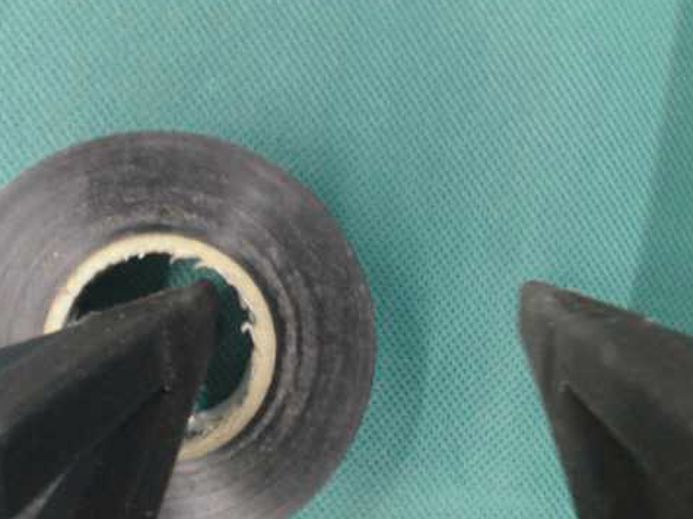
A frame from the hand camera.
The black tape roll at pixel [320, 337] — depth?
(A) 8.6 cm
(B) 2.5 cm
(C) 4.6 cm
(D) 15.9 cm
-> D
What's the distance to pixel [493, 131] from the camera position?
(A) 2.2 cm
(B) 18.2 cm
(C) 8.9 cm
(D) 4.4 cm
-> B
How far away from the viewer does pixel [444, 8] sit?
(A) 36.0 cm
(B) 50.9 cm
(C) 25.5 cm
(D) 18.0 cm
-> D
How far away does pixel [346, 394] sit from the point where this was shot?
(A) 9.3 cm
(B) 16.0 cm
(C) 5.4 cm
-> B
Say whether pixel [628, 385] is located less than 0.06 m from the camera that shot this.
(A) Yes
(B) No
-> B
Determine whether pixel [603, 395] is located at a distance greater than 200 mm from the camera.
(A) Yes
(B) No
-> B
